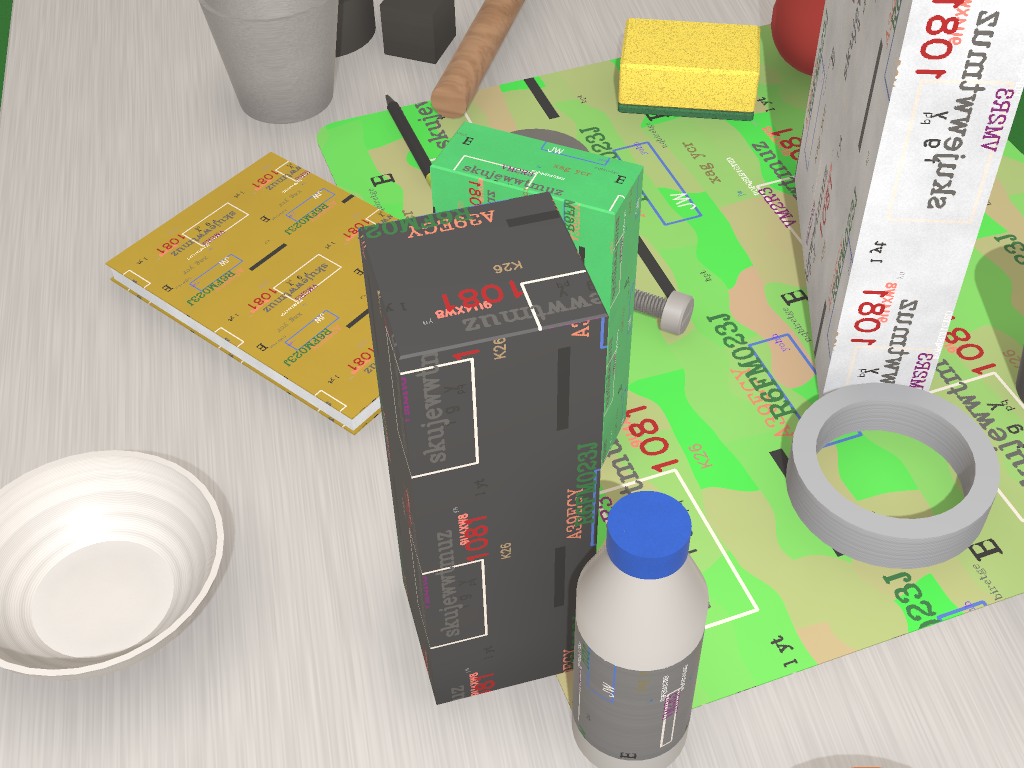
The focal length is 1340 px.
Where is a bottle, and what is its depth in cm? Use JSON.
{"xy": [638, 636], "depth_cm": 49.0}
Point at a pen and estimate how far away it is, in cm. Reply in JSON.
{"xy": [409, 137], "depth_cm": 86.0}
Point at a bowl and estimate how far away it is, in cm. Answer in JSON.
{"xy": [102, 562], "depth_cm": 64.0}
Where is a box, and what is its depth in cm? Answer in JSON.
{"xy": [489, 432], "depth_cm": 46.7}
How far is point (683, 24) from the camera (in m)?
0.891
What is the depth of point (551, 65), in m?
0.928
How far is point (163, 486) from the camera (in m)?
0.643
